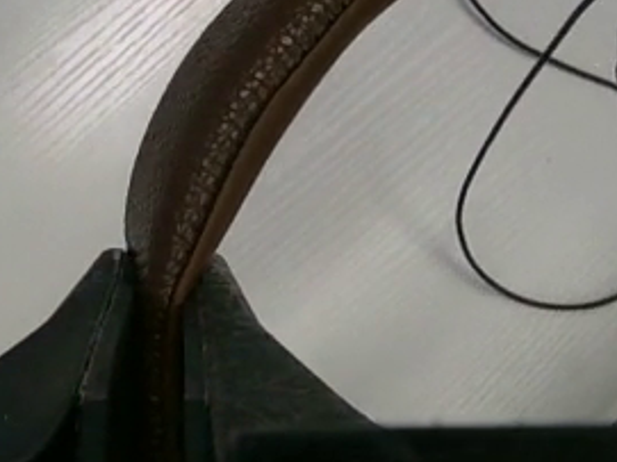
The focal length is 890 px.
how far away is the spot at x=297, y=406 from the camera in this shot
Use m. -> 0.084
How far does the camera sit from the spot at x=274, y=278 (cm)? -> 39.7
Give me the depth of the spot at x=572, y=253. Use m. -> 0.419
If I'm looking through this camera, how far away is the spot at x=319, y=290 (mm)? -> 400
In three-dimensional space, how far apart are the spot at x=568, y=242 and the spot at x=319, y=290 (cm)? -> 11.5
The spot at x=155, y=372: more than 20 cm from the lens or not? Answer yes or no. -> No
